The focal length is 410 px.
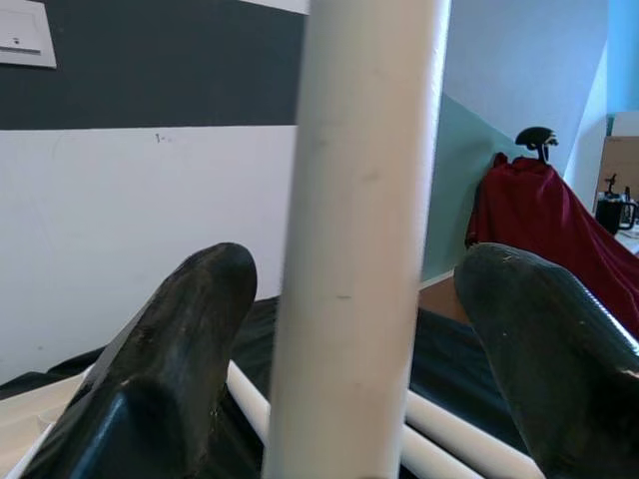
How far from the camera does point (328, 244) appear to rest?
0.08m

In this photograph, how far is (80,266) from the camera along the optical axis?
0.57m

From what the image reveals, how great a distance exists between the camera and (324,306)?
0.271 feet

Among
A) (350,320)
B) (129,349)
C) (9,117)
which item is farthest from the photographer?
(9,117)

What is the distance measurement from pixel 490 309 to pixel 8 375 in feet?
2.14

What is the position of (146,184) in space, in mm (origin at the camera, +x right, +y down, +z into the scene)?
(-272, -85, 621)

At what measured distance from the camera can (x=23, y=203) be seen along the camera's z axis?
1.706ft

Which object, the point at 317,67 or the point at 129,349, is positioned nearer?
the point at 129,349

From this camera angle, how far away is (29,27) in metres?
0.49

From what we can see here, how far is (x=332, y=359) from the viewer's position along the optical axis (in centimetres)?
8.3

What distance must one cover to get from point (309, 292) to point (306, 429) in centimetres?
3.0

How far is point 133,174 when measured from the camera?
0.61 m

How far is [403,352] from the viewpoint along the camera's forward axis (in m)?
0.09

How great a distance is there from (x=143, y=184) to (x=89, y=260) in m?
0.14

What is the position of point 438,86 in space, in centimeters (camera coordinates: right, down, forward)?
(2.5, -3.3, 8.8)

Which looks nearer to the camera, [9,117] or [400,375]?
[400,375]

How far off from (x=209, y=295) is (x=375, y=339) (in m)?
0.04

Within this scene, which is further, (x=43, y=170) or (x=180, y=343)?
(x=43, y=170)

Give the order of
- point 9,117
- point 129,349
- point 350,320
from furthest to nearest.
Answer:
point 9,117 → point 350,320 → point 129,349

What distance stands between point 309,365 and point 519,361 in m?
0.04

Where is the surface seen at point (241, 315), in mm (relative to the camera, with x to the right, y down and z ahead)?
(-20, 18, 96)

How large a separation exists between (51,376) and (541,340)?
62.7cm

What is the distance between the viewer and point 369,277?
0.08 metres
